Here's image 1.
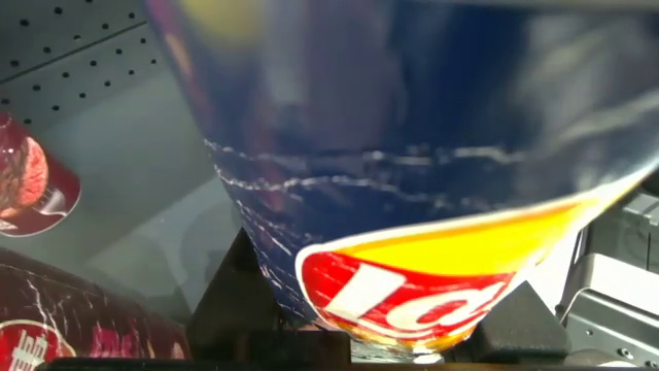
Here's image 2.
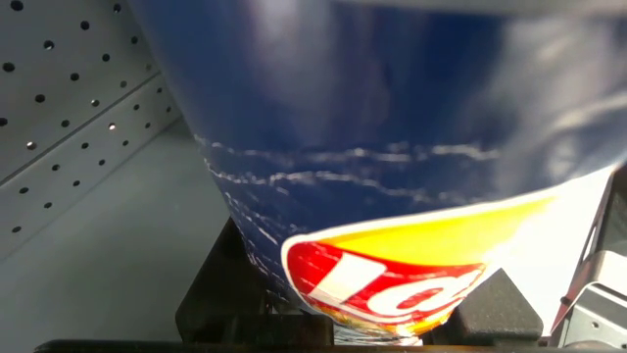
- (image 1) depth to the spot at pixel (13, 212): 8 in
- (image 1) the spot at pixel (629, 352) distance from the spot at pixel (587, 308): 2 in
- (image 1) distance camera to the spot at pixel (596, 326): 15 in
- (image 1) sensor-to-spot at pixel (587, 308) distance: 16 in
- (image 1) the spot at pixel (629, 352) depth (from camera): 15 in
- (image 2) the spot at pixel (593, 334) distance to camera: 15 in
